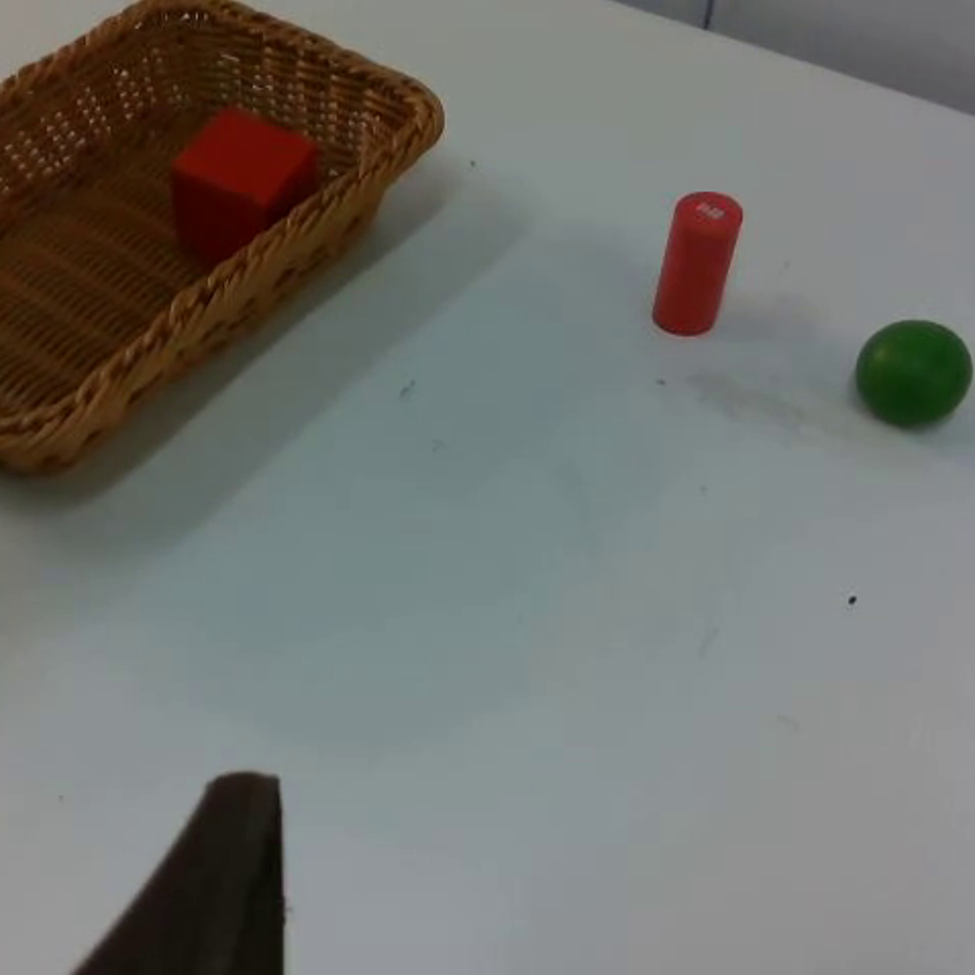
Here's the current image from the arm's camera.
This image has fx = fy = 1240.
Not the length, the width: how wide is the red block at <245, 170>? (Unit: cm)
7.0 centimeters.
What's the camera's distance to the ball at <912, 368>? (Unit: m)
0.512 meters.
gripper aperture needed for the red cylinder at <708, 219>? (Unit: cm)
2.7 centimeters.
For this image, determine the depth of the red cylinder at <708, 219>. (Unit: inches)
21.0 inches.
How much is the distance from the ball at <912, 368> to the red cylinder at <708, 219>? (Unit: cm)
10.4 centimeters.
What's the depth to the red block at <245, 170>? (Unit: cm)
56.1 centimeters.
